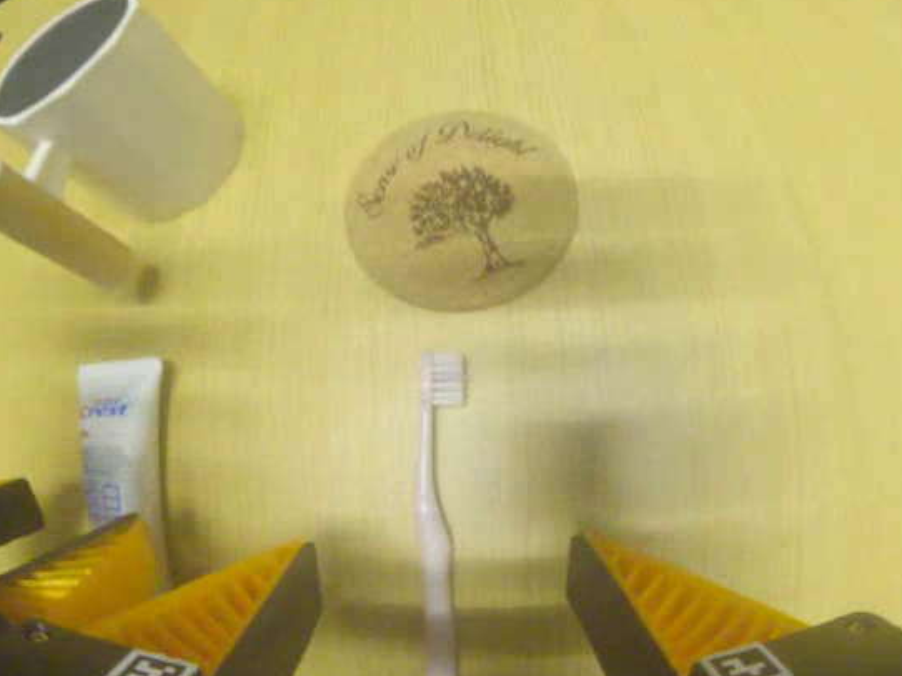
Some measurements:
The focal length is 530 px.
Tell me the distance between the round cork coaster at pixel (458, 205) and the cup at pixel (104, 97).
15.1 cm
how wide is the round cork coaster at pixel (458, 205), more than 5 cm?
Yes
